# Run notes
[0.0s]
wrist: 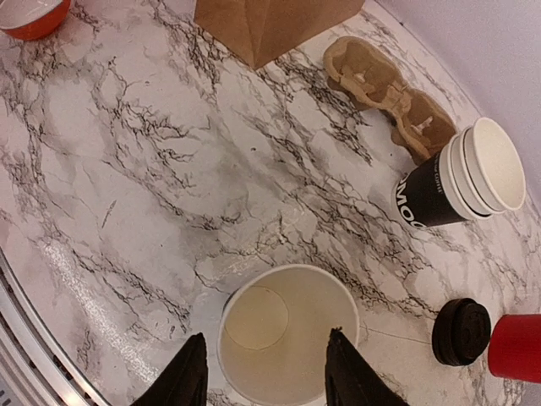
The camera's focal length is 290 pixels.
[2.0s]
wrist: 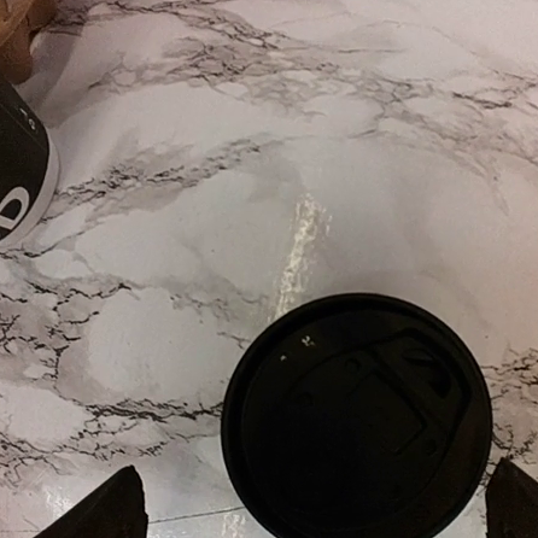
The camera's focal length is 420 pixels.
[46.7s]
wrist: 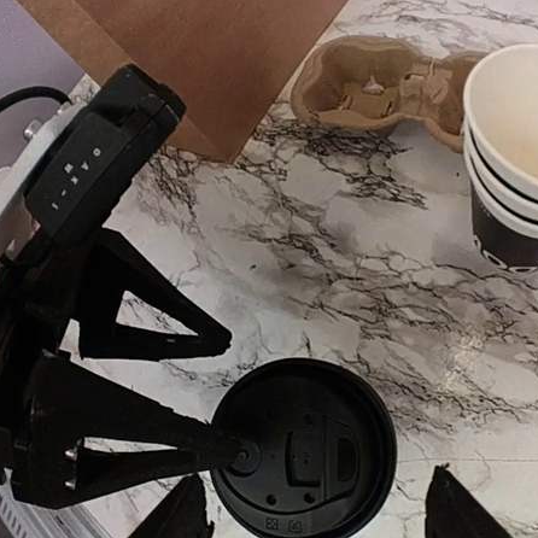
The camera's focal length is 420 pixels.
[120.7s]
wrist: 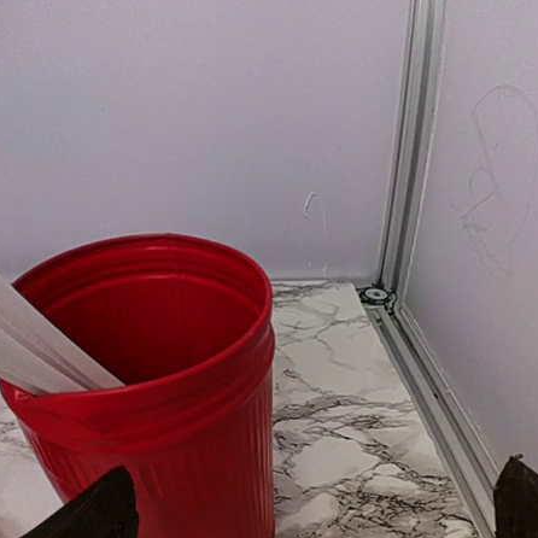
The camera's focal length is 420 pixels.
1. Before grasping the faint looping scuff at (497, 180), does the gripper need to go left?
No
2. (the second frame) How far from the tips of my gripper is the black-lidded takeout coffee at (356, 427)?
Approximately 0.028m
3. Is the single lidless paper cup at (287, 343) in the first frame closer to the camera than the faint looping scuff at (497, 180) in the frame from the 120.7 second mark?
Yes
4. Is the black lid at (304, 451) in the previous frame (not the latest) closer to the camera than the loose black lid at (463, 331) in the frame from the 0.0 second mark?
Yes
